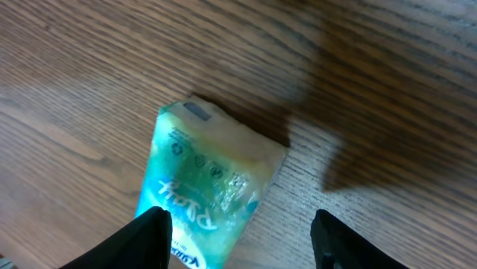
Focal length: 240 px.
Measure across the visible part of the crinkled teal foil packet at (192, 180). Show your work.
Physical size ≈ 4.9 cm
Edge pixels: (150, 156), (252, 215)
Apparent size = √((252 − 150)² + (215 − 156)²) = 118 px
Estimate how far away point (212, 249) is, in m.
0.10
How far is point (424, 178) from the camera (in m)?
0.09
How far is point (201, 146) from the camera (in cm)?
9.1
